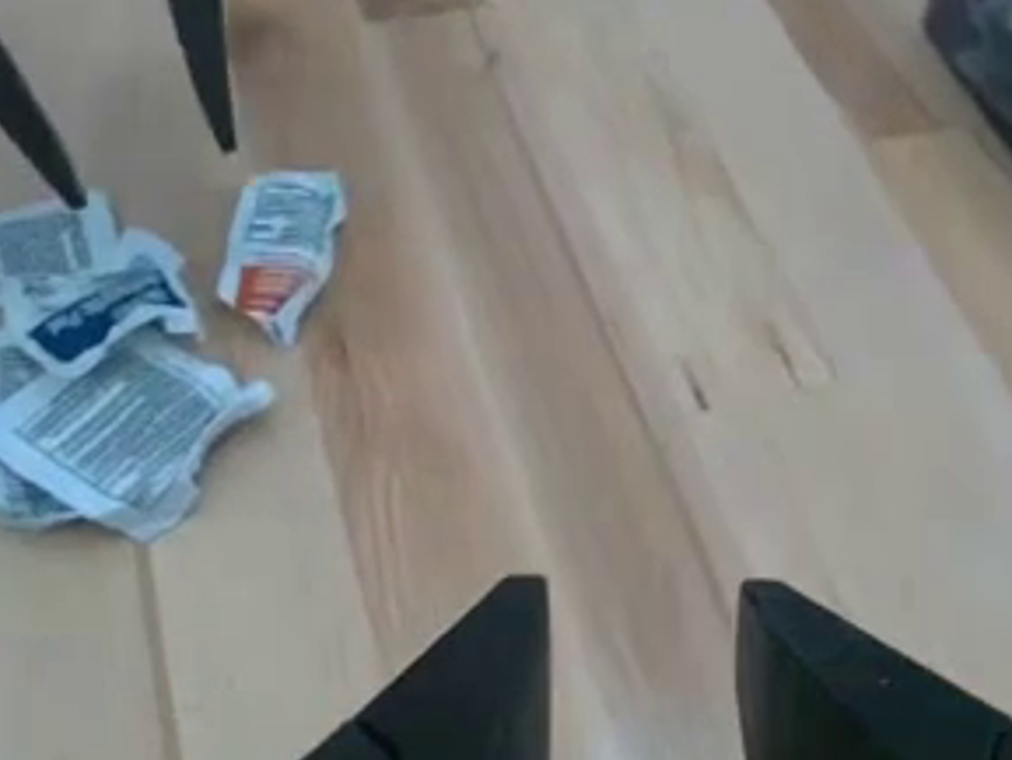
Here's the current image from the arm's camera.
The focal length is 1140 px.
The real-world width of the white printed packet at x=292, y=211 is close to 2.8 cm.
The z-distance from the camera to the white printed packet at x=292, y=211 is 30.3 cm.
